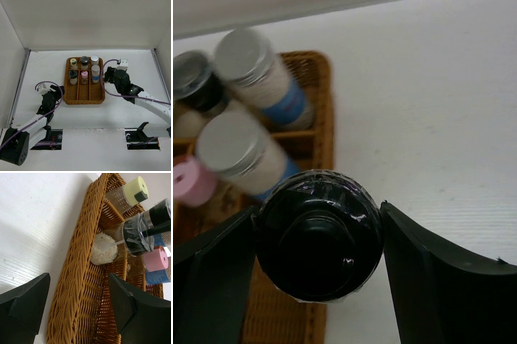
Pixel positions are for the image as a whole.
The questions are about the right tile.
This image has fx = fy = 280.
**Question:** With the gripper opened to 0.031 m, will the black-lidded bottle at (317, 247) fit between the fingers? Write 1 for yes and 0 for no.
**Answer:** 0

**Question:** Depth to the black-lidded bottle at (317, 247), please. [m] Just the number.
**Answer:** 0.110

